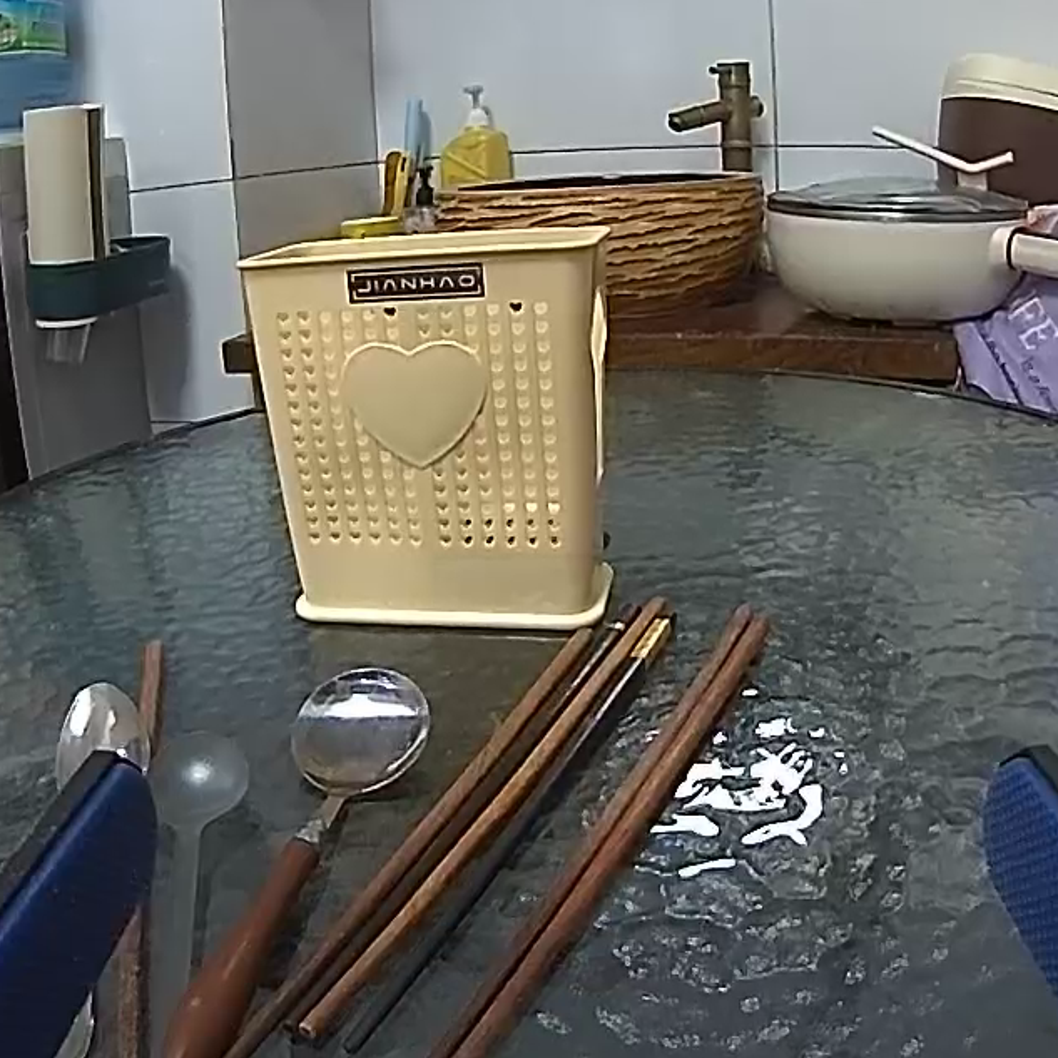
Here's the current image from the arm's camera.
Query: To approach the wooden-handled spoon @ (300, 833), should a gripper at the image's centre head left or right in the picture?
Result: Left.
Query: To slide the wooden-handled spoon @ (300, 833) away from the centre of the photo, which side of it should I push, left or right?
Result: Right.
